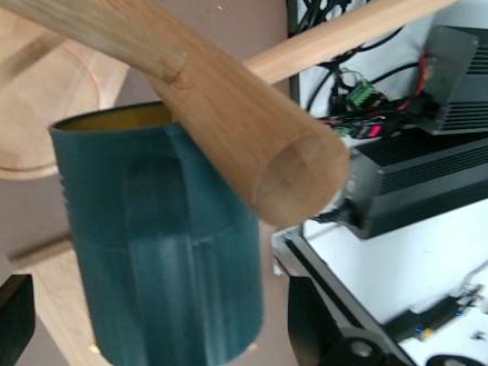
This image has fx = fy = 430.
Q: What's the distance to the small handle at (158, 225) from the camera position?
A: Approx. 5.0 inches.
Q: how much to nudge the hand left or right for the cutting board at (8, 77)
A: 3.3 inches to the left.
Q: How much do I need to move up or down, in my own frame, to center the gripper on the small handle at (158, 225)?
A: 1.6 inches up.
